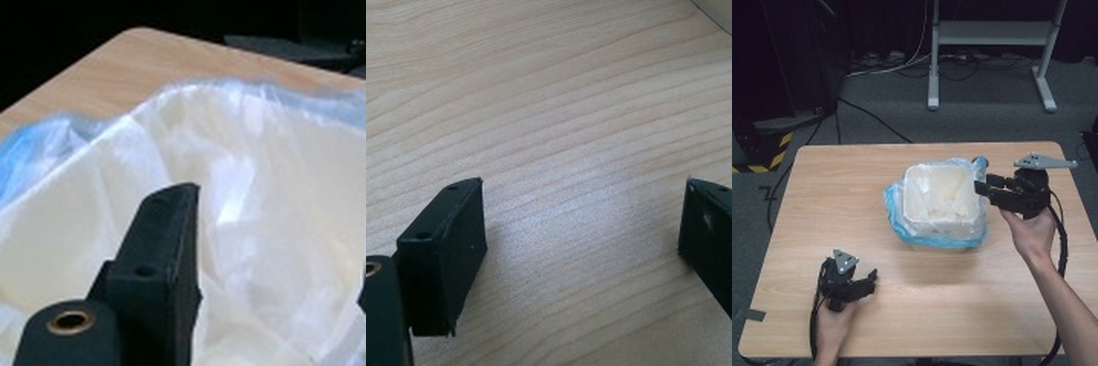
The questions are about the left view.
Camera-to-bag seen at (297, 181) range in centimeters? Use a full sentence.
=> The camera is separated from the bag seen at (297, 181) by 25.6cm.
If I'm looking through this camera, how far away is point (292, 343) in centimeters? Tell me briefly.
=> The z-distance from the camera to point (292, 343) is 29.0cm.
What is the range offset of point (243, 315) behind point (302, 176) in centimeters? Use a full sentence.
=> Taking point (302, 176) as the reference, point (243, 315) is farther away by 4.8cm.
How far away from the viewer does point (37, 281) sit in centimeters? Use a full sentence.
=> From where the picture was taken, point (37, 281) is about 24.5cm away.
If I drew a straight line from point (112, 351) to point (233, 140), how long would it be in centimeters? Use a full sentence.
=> The direct distance between point (112, 351) and point (233, 140) works out to 21.4cm.
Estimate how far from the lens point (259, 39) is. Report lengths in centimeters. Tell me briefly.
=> Point (259, 39) appears at a camera distance of 176.2cm.
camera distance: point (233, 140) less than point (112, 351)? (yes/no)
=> No
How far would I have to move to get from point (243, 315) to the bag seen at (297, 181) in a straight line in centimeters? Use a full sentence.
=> The straight-line distance between point (243, 315) and the bag seen at (297, 181) is 8.7cm.
